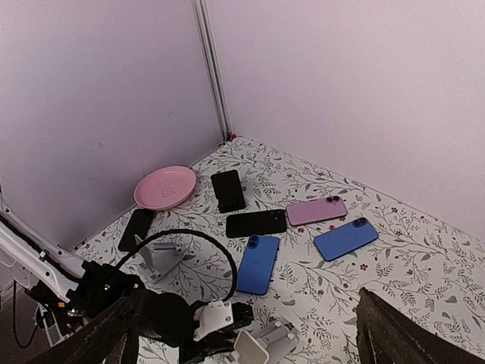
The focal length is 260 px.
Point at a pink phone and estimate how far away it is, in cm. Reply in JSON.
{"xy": [330, 208], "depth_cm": 61.7}
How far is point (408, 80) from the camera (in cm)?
42.8
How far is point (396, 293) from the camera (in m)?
0.422
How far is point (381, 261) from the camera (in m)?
0.485
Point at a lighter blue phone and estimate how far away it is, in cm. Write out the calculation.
Position in the image: (258, 261)
Opposite edges: (241, 260), (272, 268)
Size in the image = sqrt((272 - 241)^2 + (268 - 260)^2) = 32 px
Actual size ≈ 7.0 cm
Distance from the camera = focal length * actual size / size in the image = 260 * 7.0 / 32 = 56.9 cm
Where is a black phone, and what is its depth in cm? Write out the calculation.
Position in the image: (261, 223)
Opposite edges: (226, 227), (284, 220)
Size in the image = sqrt((284 - 226)^2 + (227 - 220)^2) = 58 px
Actual size ≈ 14.4 cm
Distance from the camera = focal length * actual size / size in the image = 260 * 14.4 / 58 = 64.6 cm
